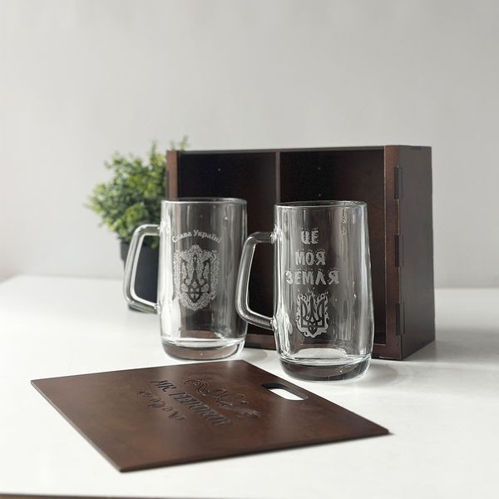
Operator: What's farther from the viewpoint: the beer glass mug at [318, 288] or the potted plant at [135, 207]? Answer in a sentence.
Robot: Between the beer glass mug at [318, 288] and the potted plant at [135, 207], the greater distance from the camera belongs to the potted plant.
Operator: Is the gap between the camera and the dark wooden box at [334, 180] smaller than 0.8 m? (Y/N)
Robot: N
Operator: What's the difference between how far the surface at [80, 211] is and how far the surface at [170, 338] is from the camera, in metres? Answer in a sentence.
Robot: How much farther the surface at [80, 211] is than the surface at [170, 338] from the camera: 0.7 m.
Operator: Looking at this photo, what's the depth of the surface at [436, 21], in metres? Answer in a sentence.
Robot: In camera coordinates, the surface at [436, 21] has a depth of 1.7 m.
